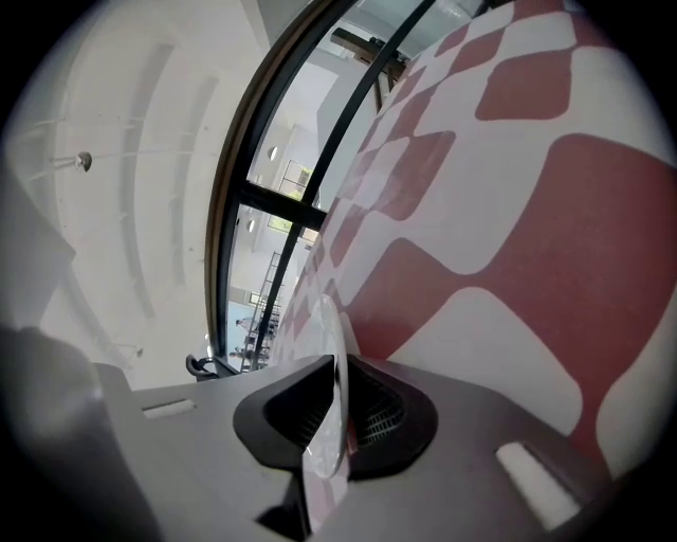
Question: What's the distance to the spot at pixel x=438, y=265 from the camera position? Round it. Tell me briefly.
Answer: Its depth is about 7 cm.

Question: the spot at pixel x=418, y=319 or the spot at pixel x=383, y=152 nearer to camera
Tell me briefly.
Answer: The closer one is the spot at pixel x=418, y=319.

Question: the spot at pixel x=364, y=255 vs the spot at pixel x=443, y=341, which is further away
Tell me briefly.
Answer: The farther one is the spot at pixel x=364, y=255.

